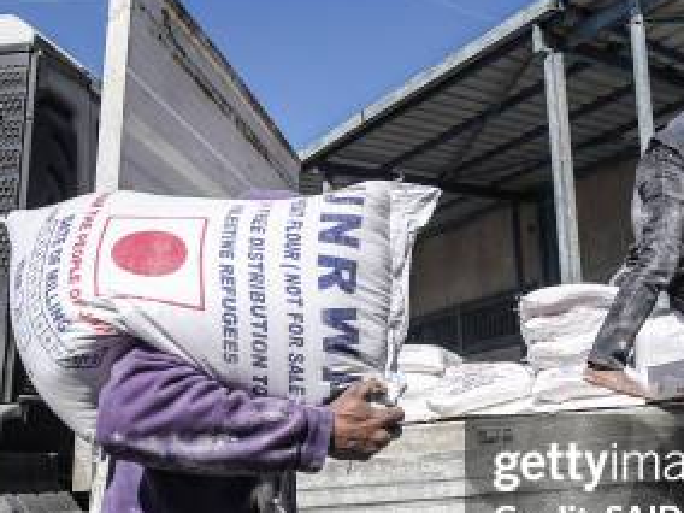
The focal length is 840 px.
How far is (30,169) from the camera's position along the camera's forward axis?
3.02 meters

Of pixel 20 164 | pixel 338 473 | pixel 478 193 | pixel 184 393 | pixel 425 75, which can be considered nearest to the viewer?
pixel 184 393

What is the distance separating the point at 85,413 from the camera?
135cm

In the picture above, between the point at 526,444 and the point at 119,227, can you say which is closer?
the point at 119,227

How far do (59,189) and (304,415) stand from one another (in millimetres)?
2309

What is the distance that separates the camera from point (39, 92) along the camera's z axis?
10.4ft

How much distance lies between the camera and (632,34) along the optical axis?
21.4 feet

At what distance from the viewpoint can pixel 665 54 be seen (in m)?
7.93

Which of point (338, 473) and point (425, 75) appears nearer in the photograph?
point (338, 473)

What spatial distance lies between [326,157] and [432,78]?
202 centimetres

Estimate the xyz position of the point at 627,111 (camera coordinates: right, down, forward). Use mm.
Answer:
(3101, -1555, 9331)

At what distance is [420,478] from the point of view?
8.15ft

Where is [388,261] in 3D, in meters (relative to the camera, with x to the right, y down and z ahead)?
(0.08, 0.01, 1.47)

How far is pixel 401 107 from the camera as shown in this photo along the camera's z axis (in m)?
8.64

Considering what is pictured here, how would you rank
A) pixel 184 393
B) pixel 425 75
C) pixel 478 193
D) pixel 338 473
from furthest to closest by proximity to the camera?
1. pixel 478 193
2. pixel 425 75
3. pixel 338 473
4. pixel 184 393

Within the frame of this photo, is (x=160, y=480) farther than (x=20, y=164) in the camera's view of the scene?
No

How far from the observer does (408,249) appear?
60.5 inches

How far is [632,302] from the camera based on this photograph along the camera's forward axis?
3.19 meters

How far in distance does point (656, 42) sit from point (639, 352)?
5.31 metres

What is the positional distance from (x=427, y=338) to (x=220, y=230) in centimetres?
1234

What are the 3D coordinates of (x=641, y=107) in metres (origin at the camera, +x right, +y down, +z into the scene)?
(2.15, -1.06, 6.17)

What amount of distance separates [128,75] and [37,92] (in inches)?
23.2

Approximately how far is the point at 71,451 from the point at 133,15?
1.52 m
